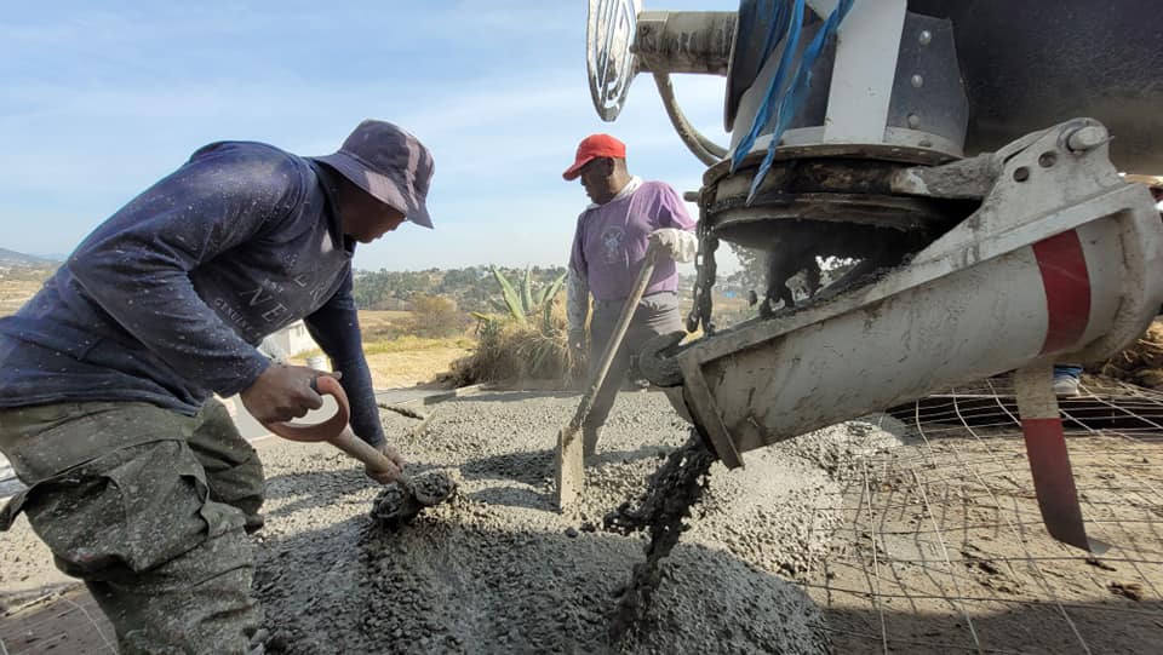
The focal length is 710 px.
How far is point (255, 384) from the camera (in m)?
1.792
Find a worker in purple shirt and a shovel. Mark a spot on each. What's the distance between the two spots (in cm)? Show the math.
Worker in purple shirt: pixel (620, 263), depth ~ 396.1 cm
Shovel: pixel (573, 430), depth ~ 336.5 cm
Gap across the image ~ 88.5 cm
Depth gap = 396.1 - 336.5 = 59.6 cm
Distance = sqrt(gap across the image**2 + depth gap**2) = sqrt(88.5**2 + 59.6**2) = 106.7 cm
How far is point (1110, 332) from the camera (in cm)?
156.8
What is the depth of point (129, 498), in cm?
174.0
